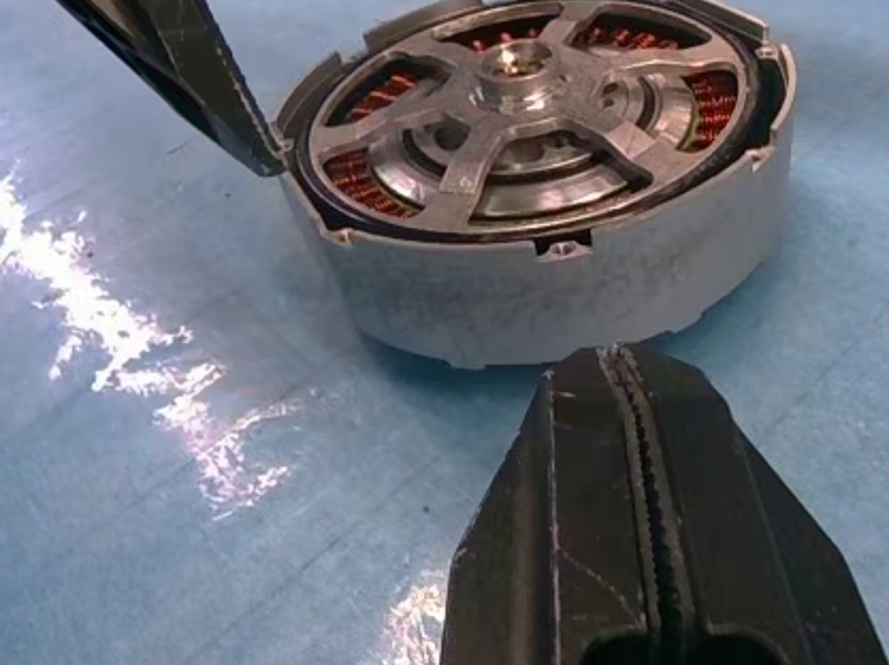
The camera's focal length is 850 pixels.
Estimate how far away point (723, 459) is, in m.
0.074
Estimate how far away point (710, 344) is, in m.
0.152
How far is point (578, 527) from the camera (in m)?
0.066
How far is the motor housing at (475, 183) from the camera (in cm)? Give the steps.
Actual span ~ 8.4 cm
Edges: (303, 212), (792, 131)
Apparent span = sqrt((792 - 303)**2 + (212 - 131)**2) = 496 px
Depth = focal length * actual span / apparent span = 850 * 8.4 / 496 = 14.4 cm
